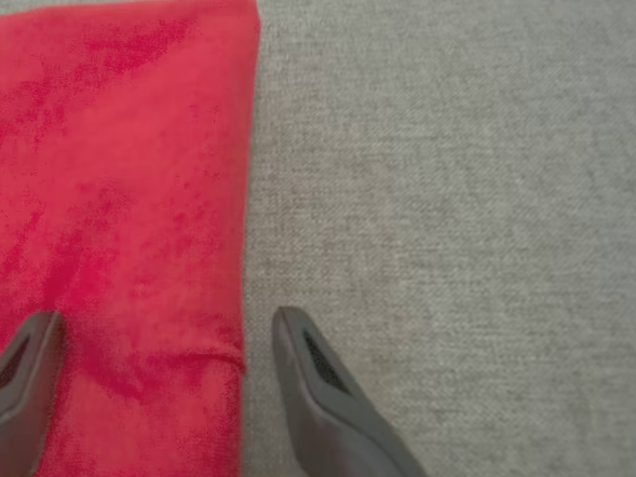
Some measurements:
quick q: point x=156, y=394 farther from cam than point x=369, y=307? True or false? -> false
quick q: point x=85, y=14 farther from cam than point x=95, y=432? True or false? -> true
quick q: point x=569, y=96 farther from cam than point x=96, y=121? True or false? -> true
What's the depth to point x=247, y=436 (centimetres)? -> 9.6 cm
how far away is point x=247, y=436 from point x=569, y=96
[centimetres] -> 11.3 cm
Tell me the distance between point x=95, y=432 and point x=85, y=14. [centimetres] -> 9.7 cm
